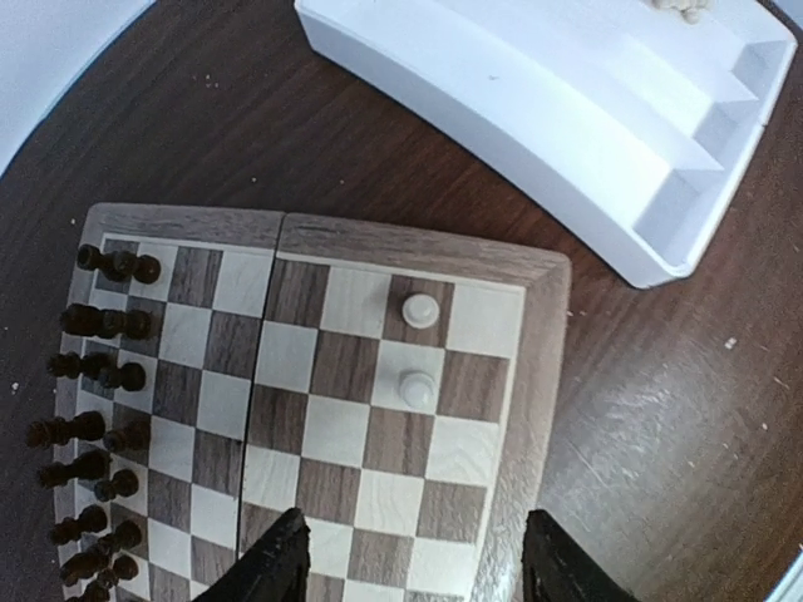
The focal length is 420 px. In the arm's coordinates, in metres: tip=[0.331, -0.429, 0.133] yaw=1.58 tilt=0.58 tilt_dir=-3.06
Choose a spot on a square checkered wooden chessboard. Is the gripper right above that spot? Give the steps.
Square checkered wooden chessboard: at (392, 482)
Spot straight below the gripper: (427, 461)
Offset right in the image ≈ -0.016 m
Offset up in the image ≈ -0.011 m
Image right, in the arm's axes = (cos(yaw), sin(yaw)) = (cos(1.58), sin(1.58)) = (-0.009, 1.000)
Image up, in the arm's axes = (-sin(yaw), cos(yaw)) = (-1.000, -0.009)
Move = offset right * image right + offset up * image up = -0.016 * (-0.009, 1.000) + (-0.011) * (-1.000, -0.009) = (0.011, -0.016) m
New position = tip + move = (0.331, -0.429) + (0.011, -0.016) = (0.342, -0.445) m
Length of the move = sqrt(0.011^2 + (-0.016)^2) = 0.019 m
Lined up (within 0.02 m)? 0.019 < 0.02, so yes
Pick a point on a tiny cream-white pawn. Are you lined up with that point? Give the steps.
Tiny cream-white pawn: at (419, 310)
Spot straight below the gripper: (427, 461)
Offset right in the image ≈ -0.003 m
Offset up in the image ≈ 0.068 m
Image right, in the arm's axes = (cos(yaw), sin(yaw)) = (cos(1.58), sin(1.58)) = (-0.009, 1.000)
Image up, in the arm's axes = (-sin(yaw), cos(yaw)) = (-1.000, -0.009)
Move = offset right * image right + offset up * image up = -0.003 * (-0.009, 1.000) + 0.068 * (-1.000, -0.009) = (-0.068, -0.004) m
New position = tip + move = (0.331, -0.429) + (-0.068, -0.004) = (0.263, -0.433) m
Length of the move = sqrt((-0.068)^2 + (-0.004)^2) = 0.068 m
Lined up (within 0.02 m)? 0.068 >= 0.02, so no
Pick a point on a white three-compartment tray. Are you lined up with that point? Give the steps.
White three-compartment tray: at (620, 112)
Spot straight below the gripper: (427, 461)
Offset right in the image ≈ 0.119 m
Offset up in the image ≈ 0.195 m
Image right, in the arm's axes = (cos(yaw), sin(yaw)) = (cos(1.58), sin(1.58)) = (-0.009, 1.000)
Image up, in the arm's axes = (-sin(yaw), cos(yaw)) = (-1.000, -0.009)
Move = offset right * image right + offset up * image up = 0.119 * (-0.009, 1.000) + 0.195 * (-1.000, -0.009) = (-0.196, 0.117) m
New position = tip + move = (0.331, -0.429) + (-0.196, 0.117) = (0.135, -0.312) m
Length of the move = sqrt((-0.196)^2 + 0.117^2) = 0.228 m
Lined up (within 0.02 m)? 0.228 >= 0.02, so no
